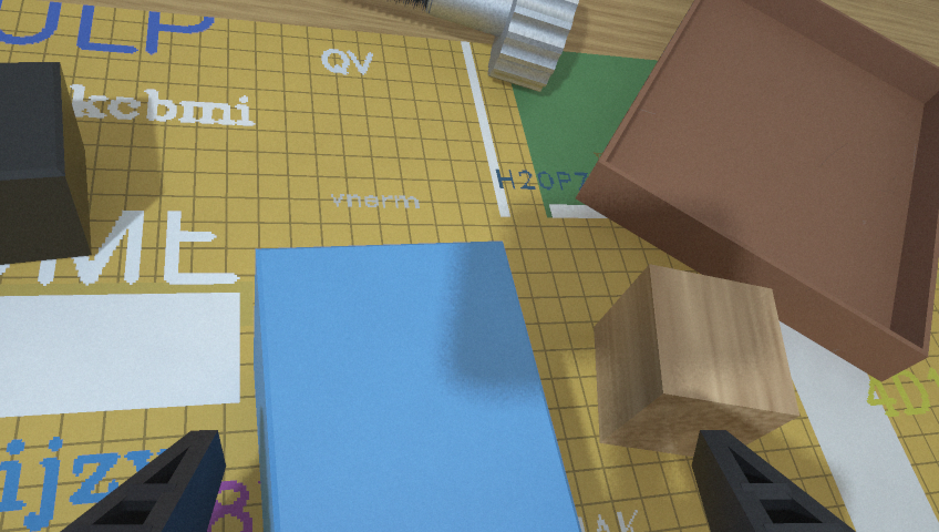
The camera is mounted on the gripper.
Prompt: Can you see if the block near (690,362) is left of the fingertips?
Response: no

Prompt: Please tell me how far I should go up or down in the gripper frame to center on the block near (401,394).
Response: up by 0.2 cm

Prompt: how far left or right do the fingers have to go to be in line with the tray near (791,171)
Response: right by 13.1 cm

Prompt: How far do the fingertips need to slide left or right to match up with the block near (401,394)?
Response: left by 1.1 cm

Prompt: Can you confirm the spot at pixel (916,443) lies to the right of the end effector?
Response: yes

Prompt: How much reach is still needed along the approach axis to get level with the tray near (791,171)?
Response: 17.0 cm

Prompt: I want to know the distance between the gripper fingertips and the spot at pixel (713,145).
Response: 19.9 cm

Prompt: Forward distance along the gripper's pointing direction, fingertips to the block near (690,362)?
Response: 4.9 cm

